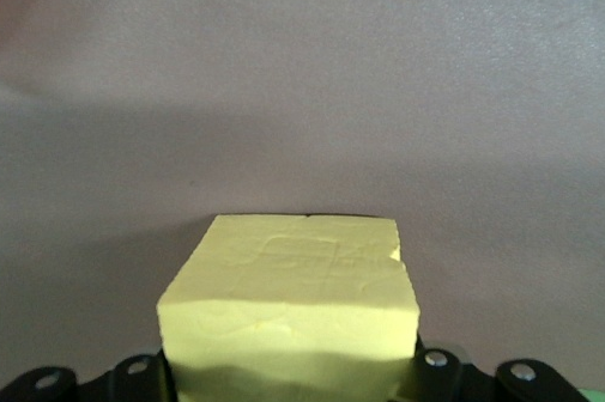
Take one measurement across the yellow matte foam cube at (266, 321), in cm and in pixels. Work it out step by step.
Real span ≈ 5.8 cm
Edge pixels: (159, 321), (417, 321)
Span in the image = 417 - 159 = 258 px
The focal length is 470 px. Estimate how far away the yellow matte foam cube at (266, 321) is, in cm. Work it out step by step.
Depth = focal length × real span / span in the image = 470 × 5.8 / 258 = 10.6 cm
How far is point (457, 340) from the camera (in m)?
0.180
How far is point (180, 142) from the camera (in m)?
0.166
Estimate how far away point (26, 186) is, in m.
0.167
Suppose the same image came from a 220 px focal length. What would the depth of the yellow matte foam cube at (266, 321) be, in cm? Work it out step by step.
Depth = focal length × real span / span in the image = 220 × 5.8 / 258 = 4.9 cm
